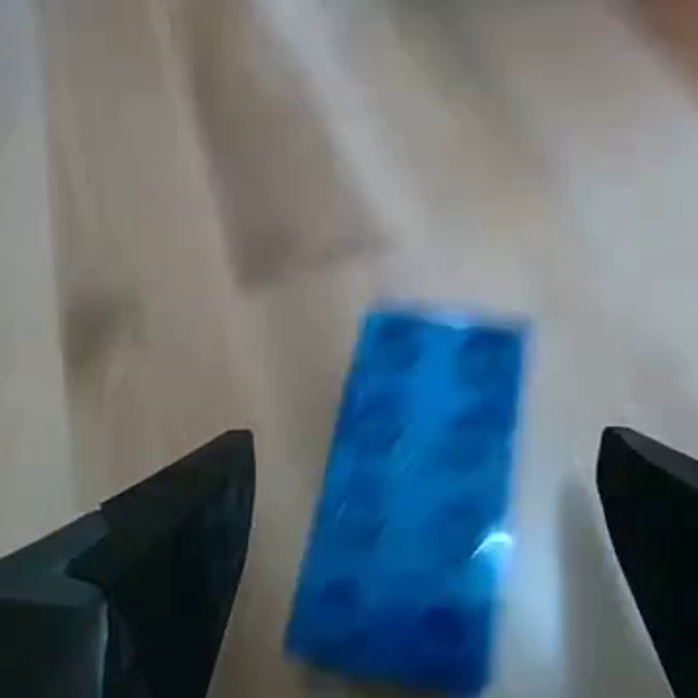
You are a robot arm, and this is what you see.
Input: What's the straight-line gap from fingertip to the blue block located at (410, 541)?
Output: 1.5 centimetres
